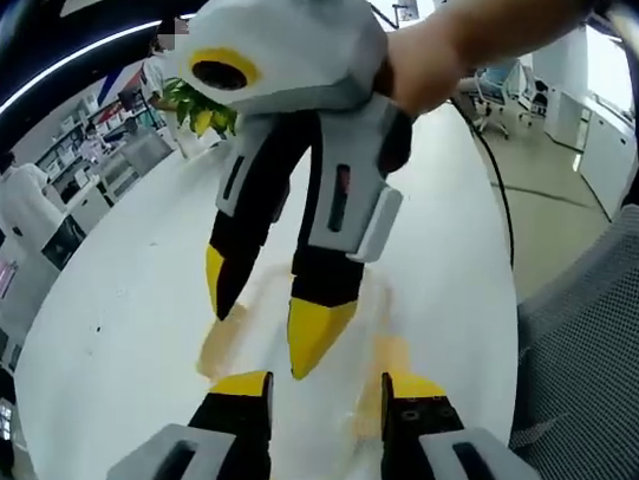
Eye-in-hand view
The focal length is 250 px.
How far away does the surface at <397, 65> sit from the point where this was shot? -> Estimated at 9.1 centimetres.
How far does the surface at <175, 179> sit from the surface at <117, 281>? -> Estimated: 40.9 centimetres.
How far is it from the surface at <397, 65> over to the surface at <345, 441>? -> I'd say 25.2 centimetres.
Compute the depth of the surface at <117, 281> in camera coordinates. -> 38.2 centimetres.
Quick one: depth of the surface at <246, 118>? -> 13.2 centimetres.
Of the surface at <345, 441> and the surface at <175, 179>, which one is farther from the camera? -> The surface at <175, 179> is further.
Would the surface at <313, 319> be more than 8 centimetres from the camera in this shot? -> Yes
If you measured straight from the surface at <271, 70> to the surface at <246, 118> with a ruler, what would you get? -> Roughly 6.7 centimetres in a straight line.
